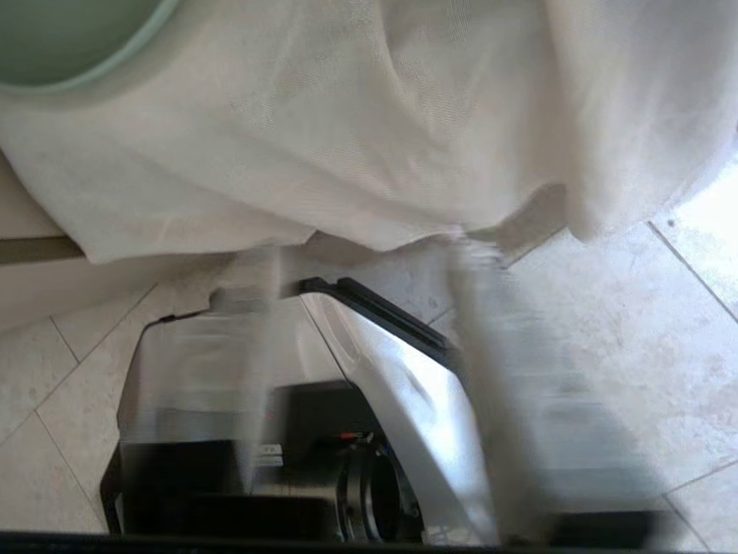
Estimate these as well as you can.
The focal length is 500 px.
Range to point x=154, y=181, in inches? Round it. Approximately 11 inches.
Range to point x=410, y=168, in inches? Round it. Approximately 11 inches.
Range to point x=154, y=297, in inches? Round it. Approximately 34 inches.
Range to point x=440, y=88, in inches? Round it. Approximately 9 inches.
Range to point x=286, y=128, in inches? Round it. Approximately 10 inches.
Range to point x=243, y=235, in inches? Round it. Approximately 15 inches.
